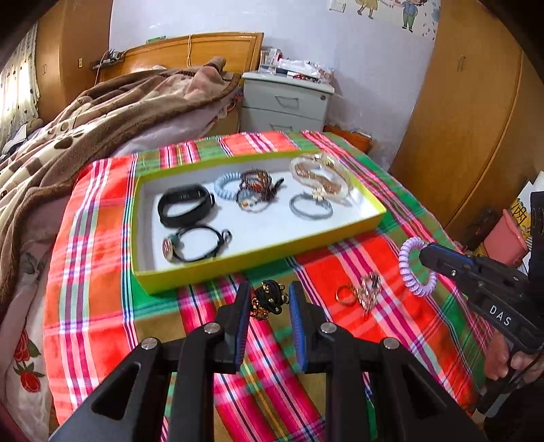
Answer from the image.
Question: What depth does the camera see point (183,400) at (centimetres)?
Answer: 4.0 centimetres

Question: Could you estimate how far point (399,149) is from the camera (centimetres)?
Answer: 114.9 centimetres

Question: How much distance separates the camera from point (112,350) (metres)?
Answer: 0.114 metres

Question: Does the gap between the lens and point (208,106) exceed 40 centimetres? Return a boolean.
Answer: true

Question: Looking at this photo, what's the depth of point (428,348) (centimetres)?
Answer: 14.5 centimetres

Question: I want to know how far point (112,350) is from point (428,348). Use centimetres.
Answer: 29.6 centimetres

